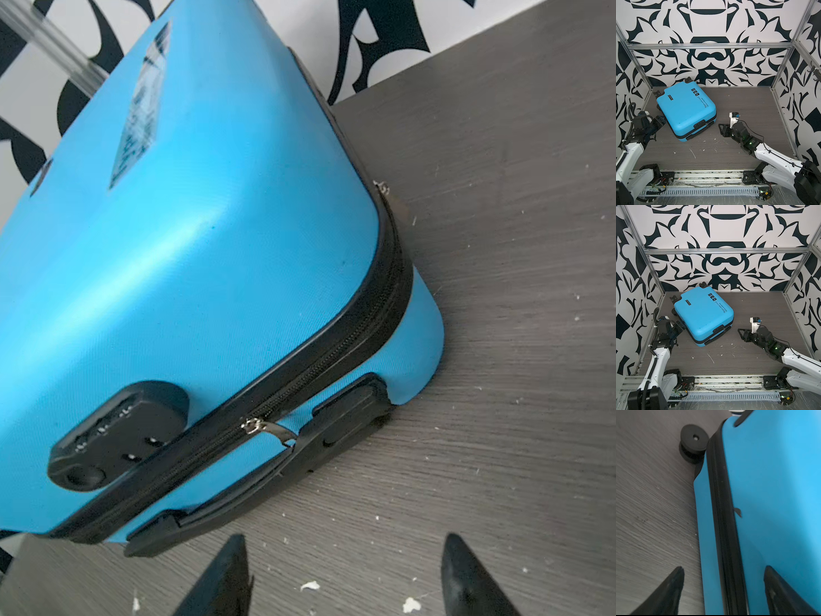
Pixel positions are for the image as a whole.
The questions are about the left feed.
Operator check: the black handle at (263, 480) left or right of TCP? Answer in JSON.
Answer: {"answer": "left"}
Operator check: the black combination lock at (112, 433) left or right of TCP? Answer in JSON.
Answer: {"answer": "left"}
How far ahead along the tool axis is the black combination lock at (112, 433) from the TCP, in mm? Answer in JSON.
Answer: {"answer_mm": 71}
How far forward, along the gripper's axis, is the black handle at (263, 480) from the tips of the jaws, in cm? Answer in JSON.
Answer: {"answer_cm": 10.9}
